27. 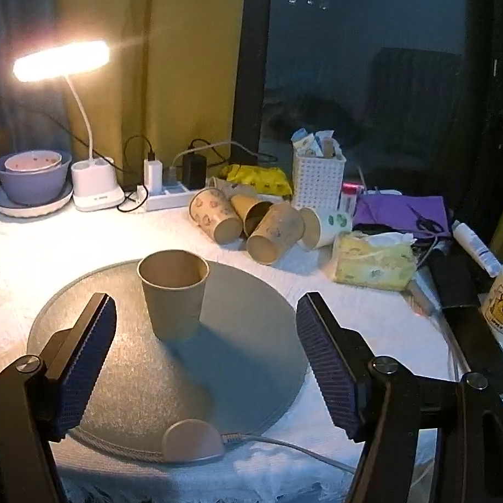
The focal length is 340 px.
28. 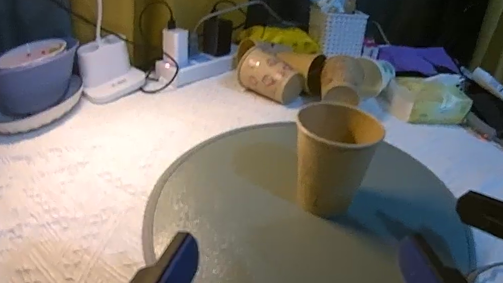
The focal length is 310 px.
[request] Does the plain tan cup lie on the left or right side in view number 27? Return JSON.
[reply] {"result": "left"}
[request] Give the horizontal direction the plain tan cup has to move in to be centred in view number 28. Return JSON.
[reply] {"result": "left"}
